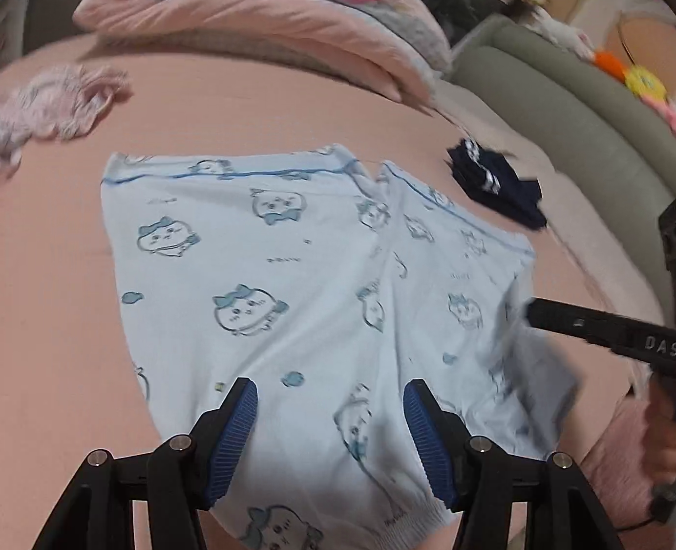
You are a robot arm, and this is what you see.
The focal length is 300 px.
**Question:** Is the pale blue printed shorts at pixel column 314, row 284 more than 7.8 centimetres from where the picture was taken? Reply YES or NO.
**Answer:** YES

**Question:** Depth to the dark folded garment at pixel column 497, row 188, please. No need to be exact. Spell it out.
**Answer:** Forty centimetres

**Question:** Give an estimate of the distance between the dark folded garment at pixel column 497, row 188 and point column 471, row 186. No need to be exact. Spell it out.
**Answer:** Four centimetres

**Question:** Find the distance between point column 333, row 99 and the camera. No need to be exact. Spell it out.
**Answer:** Forty-nine centimetres

